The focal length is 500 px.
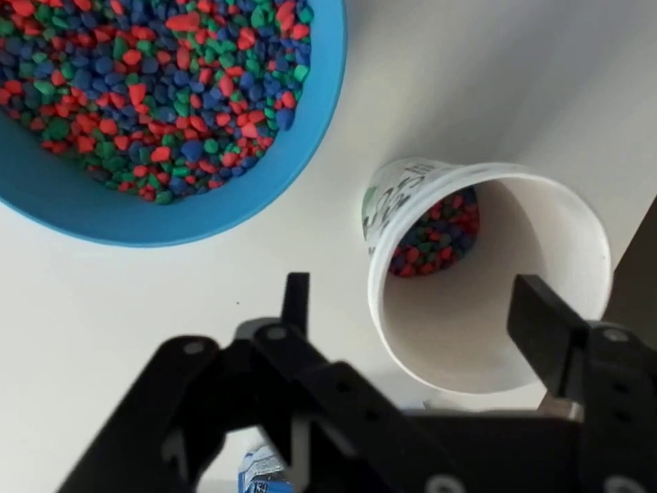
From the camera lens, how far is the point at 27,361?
0.31 meters

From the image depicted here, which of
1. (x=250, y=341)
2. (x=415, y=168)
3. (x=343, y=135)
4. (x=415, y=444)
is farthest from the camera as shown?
(x=343, y=135)

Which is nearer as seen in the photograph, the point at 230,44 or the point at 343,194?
the point at 230,44

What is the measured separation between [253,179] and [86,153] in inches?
3.33

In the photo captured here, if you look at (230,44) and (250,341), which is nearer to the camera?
(250,341)

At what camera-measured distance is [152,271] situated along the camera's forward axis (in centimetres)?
29.8

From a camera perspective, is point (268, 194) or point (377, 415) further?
point (268, 194)

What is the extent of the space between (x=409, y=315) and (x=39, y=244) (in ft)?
0.70

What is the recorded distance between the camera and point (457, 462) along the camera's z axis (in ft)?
0.26

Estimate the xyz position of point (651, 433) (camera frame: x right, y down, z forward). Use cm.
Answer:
(5.3, 3.1, 8.3)

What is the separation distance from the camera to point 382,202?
228 millimetres

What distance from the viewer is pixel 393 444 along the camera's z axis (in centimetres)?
7.8

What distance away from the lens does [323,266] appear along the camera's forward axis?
0.31 meters

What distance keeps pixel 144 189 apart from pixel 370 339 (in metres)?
0.17

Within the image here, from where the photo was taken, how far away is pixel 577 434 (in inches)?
3.49

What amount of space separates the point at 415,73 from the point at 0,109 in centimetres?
20.8

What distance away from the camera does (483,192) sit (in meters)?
0.27

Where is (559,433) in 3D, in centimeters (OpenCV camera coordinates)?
(4.2, 3.4, 9.2)

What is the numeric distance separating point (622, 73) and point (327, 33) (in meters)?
0.18

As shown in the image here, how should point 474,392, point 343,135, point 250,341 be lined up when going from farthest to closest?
point 343,135 → point 474,392 → point 250,341

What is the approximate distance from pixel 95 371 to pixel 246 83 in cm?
20.7

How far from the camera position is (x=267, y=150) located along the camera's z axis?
24.9 cm

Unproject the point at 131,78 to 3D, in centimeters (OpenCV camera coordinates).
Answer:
(-9.2, -7.8, 23.3)
